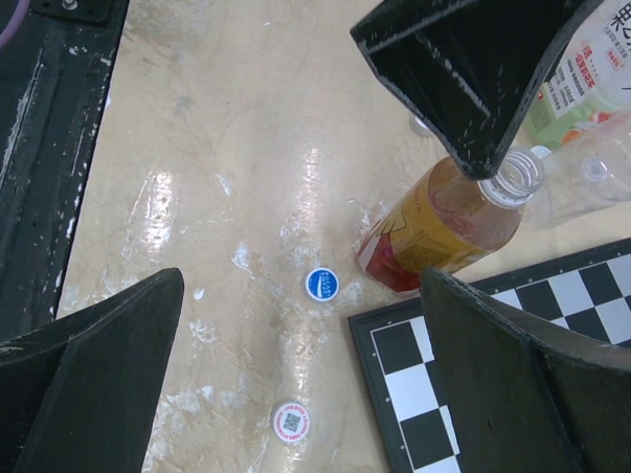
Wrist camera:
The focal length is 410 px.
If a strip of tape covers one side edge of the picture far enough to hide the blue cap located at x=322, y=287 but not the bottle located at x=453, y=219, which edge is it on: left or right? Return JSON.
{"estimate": "left"}
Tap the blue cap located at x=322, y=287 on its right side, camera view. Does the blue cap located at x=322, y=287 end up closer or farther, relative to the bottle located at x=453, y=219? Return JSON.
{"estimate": "farther"}
